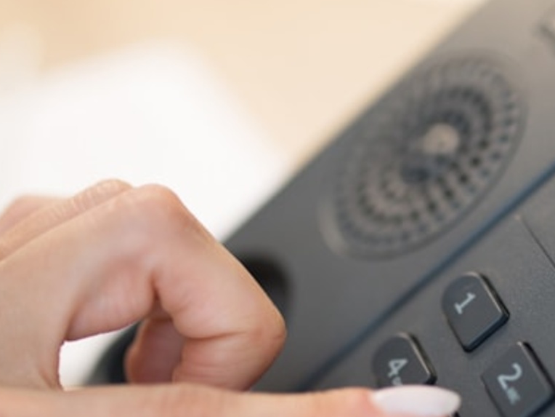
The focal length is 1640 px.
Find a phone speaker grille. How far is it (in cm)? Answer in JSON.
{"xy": [426, 157], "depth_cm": 37.2}
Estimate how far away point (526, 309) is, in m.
0.32
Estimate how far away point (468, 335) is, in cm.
32.1
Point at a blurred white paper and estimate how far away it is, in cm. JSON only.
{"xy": [59, 153], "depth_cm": 50.4}
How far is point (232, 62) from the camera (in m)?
0.53
